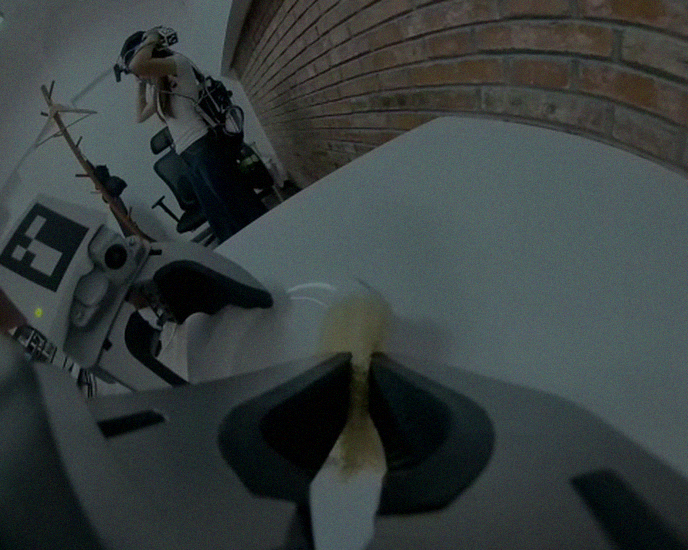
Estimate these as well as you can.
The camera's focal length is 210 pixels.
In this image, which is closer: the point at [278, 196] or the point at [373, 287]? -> the point at [373, 287]
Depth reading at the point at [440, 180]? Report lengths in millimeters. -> approximately 229 millimeters
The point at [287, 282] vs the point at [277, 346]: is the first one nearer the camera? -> no
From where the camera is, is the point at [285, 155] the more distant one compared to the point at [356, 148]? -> yes
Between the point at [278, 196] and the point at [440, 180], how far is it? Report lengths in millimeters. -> approximately 2192 millimeters
